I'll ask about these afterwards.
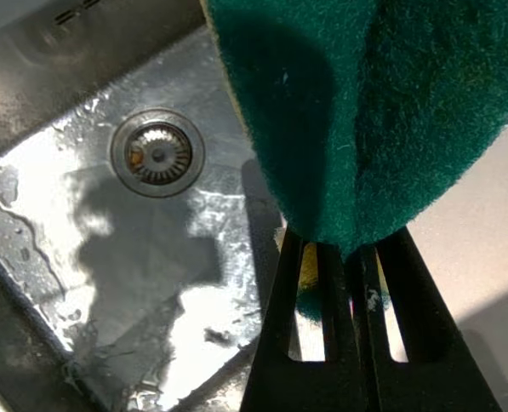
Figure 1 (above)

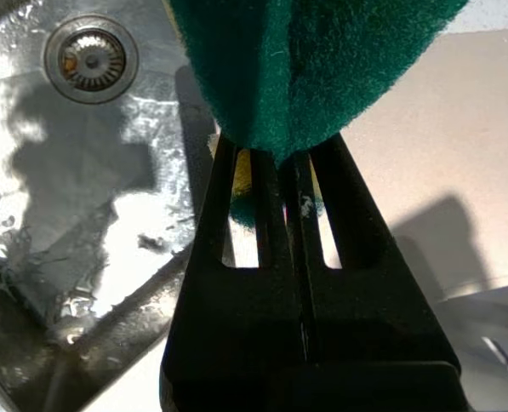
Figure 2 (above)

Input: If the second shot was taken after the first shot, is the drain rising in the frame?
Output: yes
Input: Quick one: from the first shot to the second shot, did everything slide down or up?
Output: up
